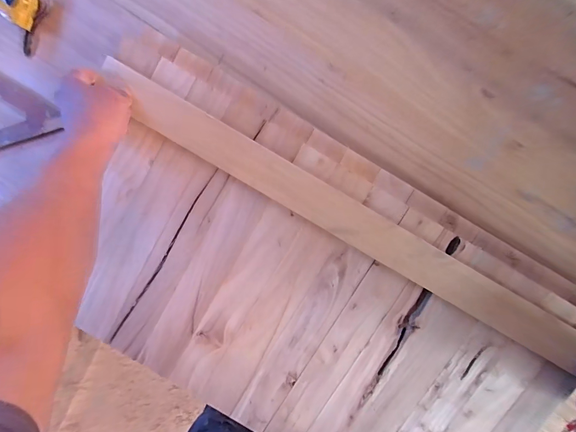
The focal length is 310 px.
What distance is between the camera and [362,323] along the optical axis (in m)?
0.456

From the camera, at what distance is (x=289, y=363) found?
0.481m

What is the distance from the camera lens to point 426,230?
1.401ft

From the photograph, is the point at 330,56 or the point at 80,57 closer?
the point at 330,56

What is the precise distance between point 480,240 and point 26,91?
0.753 meters

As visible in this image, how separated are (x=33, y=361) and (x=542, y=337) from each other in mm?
561

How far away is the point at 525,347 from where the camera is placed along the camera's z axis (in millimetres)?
414

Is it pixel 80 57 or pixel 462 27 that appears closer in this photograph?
pixel 462 27

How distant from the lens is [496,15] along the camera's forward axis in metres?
0.433

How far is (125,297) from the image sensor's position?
19.59 inches

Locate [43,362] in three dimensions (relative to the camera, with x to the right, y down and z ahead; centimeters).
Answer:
(-15.8, 9.6, 21.0)

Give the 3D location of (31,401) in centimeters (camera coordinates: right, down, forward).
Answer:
(-14.7, 10.7, 18.7)

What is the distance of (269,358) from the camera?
0.483 m

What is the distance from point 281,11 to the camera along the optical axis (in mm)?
481

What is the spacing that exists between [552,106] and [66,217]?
61.7cm

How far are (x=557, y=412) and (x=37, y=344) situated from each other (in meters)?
0.678

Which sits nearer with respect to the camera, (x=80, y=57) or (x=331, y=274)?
(x=331, y=274)

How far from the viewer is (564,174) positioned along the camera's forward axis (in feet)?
1.450

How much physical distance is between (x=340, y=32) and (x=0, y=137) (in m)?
0.584

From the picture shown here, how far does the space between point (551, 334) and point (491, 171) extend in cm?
24.5

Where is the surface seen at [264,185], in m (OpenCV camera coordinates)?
(-0.032, -0.043, 0.439)
